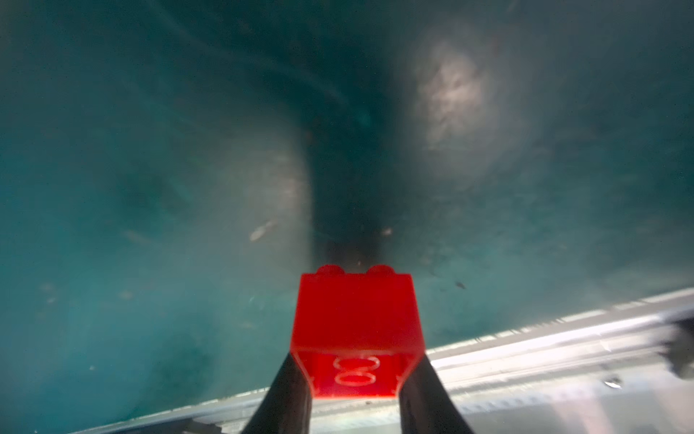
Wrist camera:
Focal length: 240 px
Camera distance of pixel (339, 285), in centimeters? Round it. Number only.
7
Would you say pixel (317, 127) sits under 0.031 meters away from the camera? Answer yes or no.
No
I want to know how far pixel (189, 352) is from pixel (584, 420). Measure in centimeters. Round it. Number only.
34
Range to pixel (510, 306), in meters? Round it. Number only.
0.12
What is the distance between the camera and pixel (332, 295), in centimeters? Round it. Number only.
7
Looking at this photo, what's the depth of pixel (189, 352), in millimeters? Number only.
149
